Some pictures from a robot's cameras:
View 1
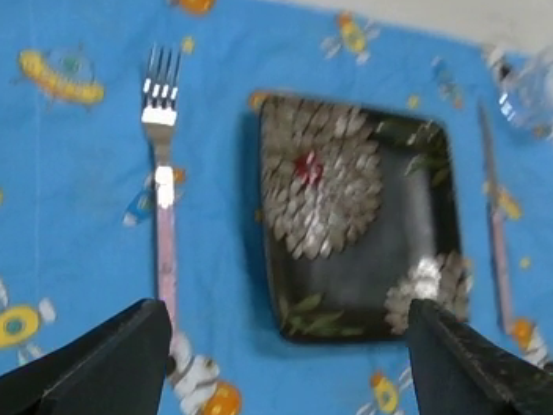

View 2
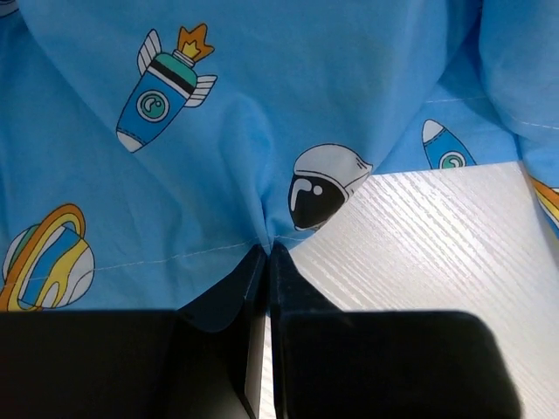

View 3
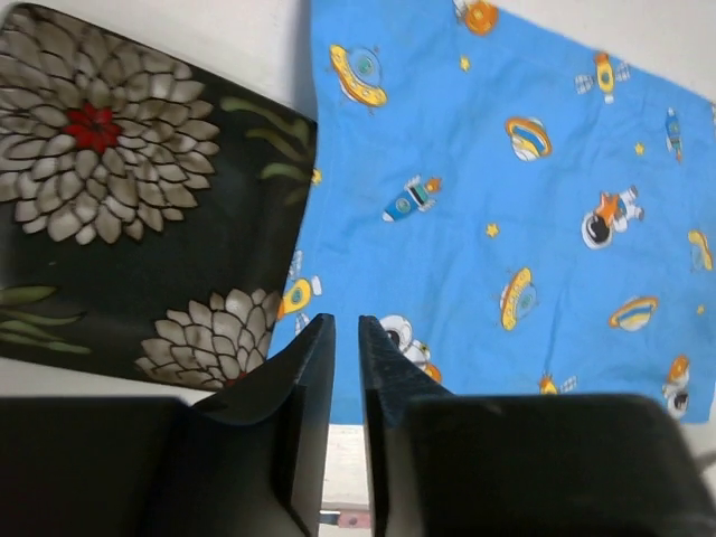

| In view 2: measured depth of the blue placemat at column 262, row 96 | 12.9 cm |
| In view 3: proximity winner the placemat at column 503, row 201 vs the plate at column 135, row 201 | the plate |
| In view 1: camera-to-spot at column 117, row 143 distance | 43.5 cm |
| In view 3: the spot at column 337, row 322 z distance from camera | 33.7 cm |
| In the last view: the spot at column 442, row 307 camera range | 37.1 cm |
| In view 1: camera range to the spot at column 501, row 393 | 8.3 cm |
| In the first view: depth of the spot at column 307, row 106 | 49.2 cm |
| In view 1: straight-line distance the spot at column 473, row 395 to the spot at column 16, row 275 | 35.3 cm |
